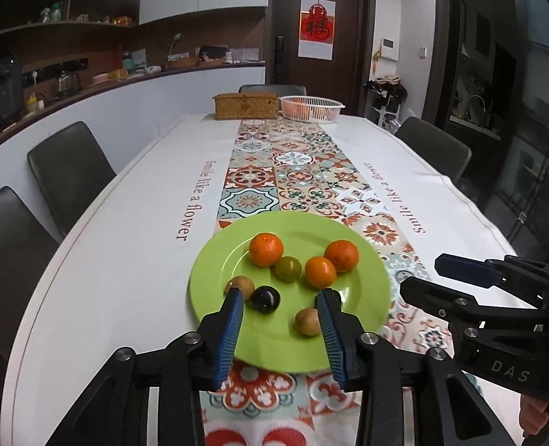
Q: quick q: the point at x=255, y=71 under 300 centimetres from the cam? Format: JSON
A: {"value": true}
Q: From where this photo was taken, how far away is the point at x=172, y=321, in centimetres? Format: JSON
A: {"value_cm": 21.2}
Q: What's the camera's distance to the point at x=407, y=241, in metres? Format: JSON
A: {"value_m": 0.319}
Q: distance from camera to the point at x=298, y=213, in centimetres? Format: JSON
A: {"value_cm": 32.7}
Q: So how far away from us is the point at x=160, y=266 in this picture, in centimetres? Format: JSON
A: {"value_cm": 27.0}
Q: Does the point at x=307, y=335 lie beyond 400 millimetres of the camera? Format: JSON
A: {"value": false}
